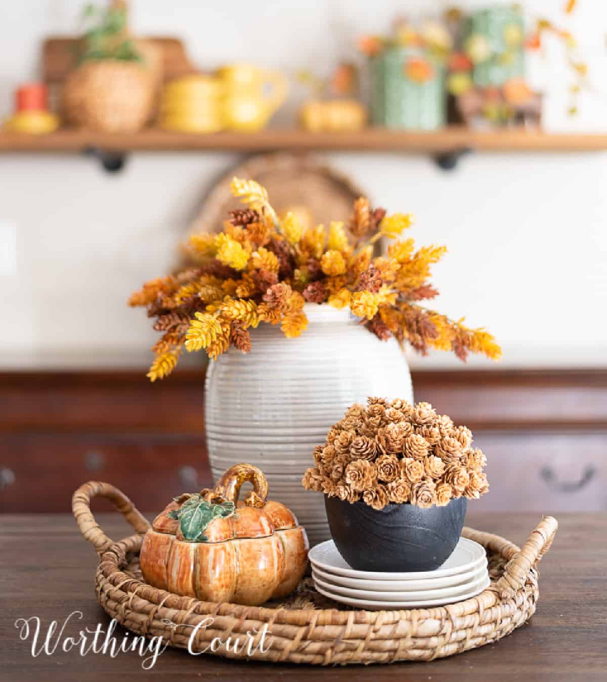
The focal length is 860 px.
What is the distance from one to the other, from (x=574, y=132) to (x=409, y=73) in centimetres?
58

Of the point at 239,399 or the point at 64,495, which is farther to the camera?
the point at 64,495

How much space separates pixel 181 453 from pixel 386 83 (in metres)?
1.23

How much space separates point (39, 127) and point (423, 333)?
1939 millimetres

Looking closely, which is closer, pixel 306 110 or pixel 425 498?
pixel 425 498

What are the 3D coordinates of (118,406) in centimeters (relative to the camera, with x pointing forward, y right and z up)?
(221, -48, -17)

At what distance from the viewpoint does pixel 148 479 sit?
2186 mm

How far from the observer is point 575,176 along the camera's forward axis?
2.79 m

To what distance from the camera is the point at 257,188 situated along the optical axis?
0.94 m

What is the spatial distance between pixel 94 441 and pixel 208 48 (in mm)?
1330

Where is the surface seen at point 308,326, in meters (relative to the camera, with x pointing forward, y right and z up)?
(0.95, 0.01, 0.02)

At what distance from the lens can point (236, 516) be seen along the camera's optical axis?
760 millimetres

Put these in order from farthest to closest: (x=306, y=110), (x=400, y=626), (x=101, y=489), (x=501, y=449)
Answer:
(x=306, y=110), (x=501, y=449), (x=101, y=489), (x=400, y=626)

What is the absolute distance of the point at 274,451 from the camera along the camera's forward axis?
3.04 ft

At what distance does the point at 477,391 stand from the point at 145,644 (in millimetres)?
1576

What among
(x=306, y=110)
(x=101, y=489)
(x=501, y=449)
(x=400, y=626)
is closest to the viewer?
(x=400, y=626)

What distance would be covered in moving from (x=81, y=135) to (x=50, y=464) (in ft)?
3.18

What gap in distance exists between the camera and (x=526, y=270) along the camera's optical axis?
279cm

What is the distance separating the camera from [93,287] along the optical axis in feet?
9.14

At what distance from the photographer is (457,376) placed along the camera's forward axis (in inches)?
85.6

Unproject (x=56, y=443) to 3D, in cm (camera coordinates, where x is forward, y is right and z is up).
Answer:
(221, -64, -26)

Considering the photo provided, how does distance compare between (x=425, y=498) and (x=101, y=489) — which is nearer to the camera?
(x=425, y=498)

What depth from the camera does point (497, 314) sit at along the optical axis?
9.13 ft
